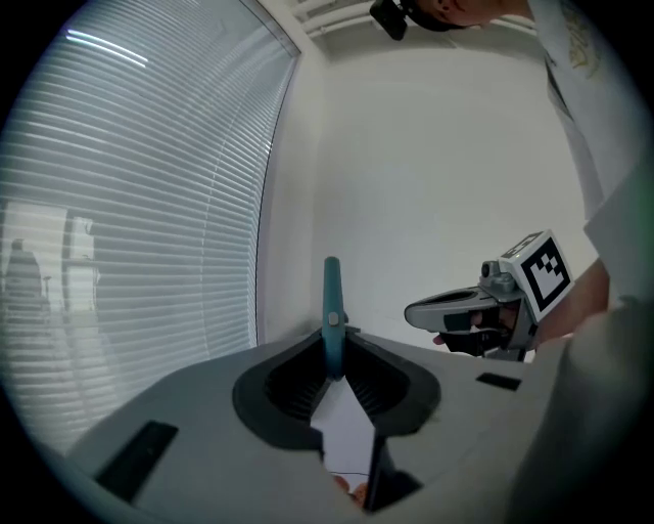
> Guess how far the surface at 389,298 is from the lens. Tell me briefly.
It's 55.1cm away.
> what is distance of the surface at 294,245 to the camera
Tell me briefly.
It's about 60.8cm away.
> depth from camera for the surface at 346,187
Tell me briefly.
65.2cm.
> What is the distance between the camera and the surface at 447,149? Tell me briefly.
47.0cm or so.
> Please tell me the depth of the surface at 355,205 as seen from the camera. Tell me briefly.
The depth is 63.3cm.
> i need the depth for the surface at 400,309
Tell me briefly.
Its depth is about 53.1cm.
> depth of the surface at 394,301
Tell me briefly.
About 54.2cm from the camera.
